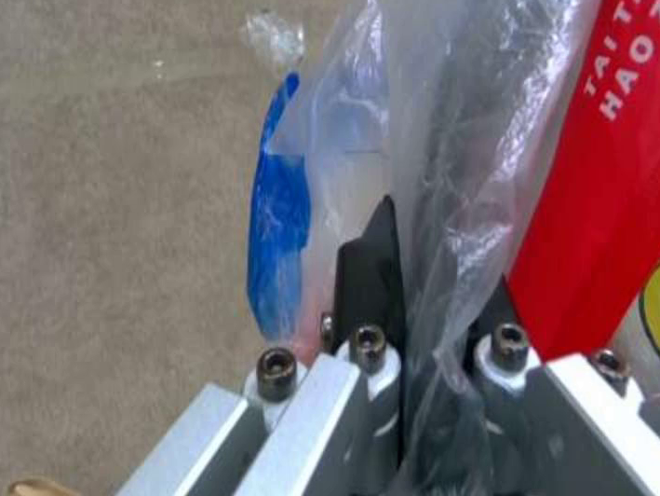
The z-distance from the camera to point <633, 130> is 8 centimeters.
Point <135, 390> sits 51 centimeters from the camera.
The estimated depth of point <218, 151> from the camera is 66 centimeters.
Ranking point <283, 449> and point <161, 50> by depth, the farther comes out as point <161, 50>.
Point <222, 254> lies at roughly 60 centimeters from the camera.
